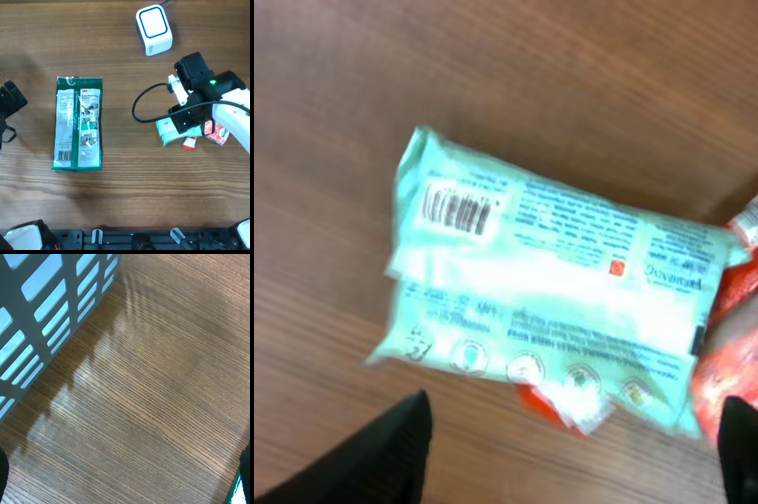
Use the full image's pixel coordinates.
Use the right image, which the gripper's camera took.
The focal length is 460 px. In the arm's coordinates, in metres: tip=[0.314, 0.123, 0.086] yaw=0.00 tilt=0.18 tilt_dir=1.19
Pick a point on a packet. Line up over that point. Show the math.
Packet: pixel (550, 280)
Spot straight below the gripper: (562, 306)
Error right in the image ≈ -0.004 m
Error up in the image ≈ 0.009 m
Image right, in the arm's axes = (cos(yaw), sin(yaw)) = (cos(0.00), sin(0.00)) = (1.000, 0.000)
Image up, in the arm's axes = (-sin(yaw), cos(yaw)) = (0.000, 1.000)
Move = error right × image right + error up × image up = -0.004 × (1.000, 0.000) + 0.009 × (0.000, 1.000) = (-0.004, 0.009) m
New position = tip + move = (0.314, 0.123) + (-0.004, 0.009) = (0.310, 0.132) m
Distance to move = √((-0.004)² + 0.009²) = 0.010 m
Lined up to begin with (within 0.02 m)? 0.010 < 0.02, so yes
